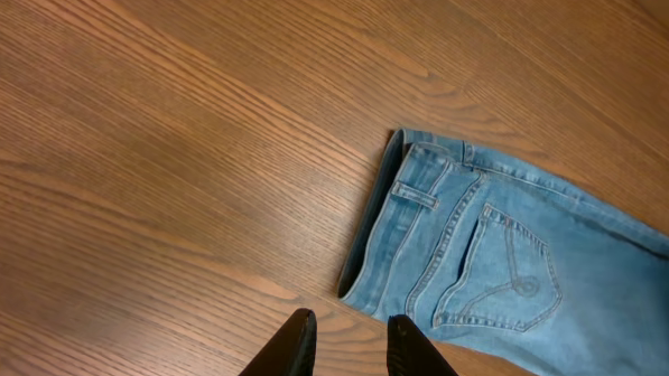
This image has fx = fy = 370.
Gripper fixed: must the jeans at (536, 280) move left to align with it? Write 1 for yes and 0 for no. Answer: 1
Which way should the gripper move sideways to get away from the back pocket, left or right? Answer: Left
